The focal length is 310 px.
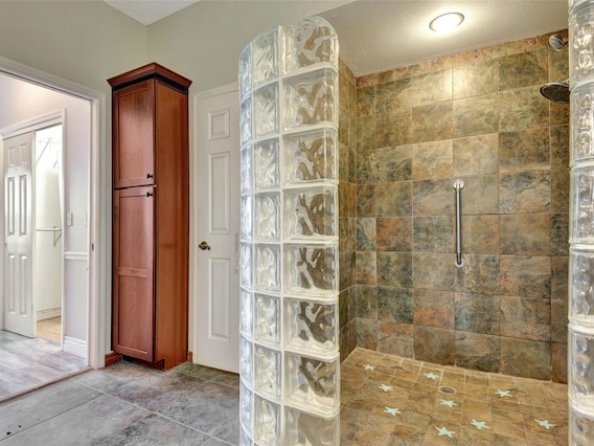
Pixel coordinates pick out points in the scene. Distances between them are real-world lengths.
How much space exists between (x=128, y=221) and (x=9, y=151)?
6.58 feet

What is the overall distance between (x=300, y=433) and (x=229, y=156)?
74.0 inches

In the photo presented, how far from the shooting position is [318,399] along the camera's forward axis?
1.20 metres

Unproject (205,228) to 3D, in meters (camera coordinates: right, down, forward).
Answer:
(-0.75, 0.05, 2.53)

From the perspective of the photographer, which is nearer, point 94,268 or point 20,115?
point 94,268

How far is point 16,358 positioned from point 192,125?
2.45 m

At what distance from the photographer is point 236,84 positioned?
2390 millimetres

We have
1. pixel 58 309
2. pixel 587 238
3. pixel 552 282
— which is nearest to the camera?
pixel 587 238

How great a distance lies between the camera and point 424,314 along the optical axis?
258 cm

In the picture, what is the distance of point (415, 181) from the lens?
262 centimetres

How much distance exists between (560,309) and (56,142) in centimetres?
504

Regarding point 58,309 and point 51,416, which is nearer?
point 51,416

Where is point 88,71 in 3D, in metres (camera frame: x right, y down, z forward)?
(-1.63, -1.18, 2.39)

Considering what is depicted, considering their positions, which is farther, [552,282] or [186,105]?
[186,105]

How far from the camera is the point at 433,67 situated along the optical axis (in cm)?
256

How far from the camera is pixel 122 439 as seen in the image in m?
1.60

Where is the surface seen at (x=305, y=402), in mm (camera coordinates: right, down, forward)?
(33, 692, 1211)

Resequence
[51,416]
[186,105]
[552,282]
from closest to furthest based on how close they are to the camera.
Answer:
[51,416], [552,282], [186,105]

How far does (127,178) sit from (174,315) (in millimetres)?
1163

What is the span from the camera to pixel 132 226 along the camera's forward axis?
2.45m

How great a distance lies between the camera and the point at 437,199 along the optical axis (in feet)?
8.34

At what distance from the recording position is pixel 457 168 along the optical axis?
2474mm

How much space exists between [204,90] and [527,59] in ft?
7.89
